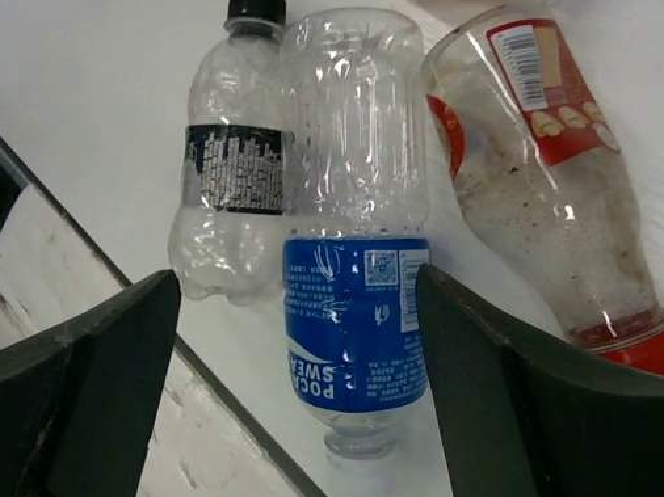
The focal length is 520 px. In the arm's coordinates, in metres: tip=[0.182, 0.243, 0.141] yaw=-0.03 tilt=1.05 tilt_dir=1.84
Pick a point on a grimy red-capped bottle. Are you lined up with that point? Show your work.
Grimy red-capped bottle: at (538, 172)
Where the gripper would land if it went straight down: (372, 274)
Error right in the picture ≈ 0.061 m
Error up in the picture ≈ 0.036 m
Picture right, in the arm's axes = (cos(yaw), sin(yaw)) = (cos(-0.03), sin(-0.03)) = (1.000, -0.030)
Picture up, in the arm's axes = (-sin(yaw), cos(yaw)) = (0.030, 1.000)
Move = error right · picture right + error up · picture up = 0.061 · (1.000, -0.030) + 0.036 · (0.030, 1.000) = (0.062, 0.034) m
Target = tip + move = (0.182, 0.243) + (0.062, 0.034) = (0.244, 0.277) m
Distance to move = √(0.062² + 0.034²) = 0.071 m
Lined up (within 0.02 m)? 0.071 ≥ 0.02, so no
